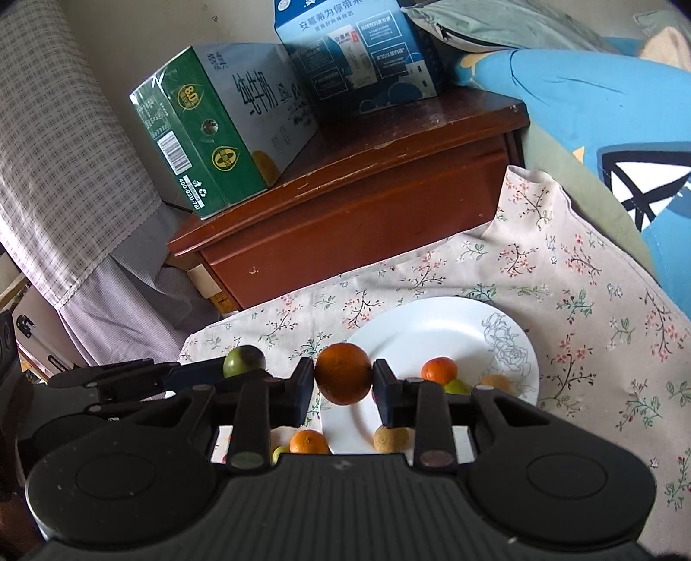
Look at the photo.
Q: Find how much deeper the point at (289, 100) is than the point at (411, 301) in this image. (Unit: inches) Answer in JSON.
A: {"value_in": 3.9}
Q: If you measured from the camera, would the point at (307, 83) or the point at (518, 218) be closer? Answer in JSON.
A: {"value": "point at (518, 218)"}
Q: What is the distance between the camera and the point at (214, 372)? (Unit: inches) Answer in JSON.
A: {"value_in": 8.1}
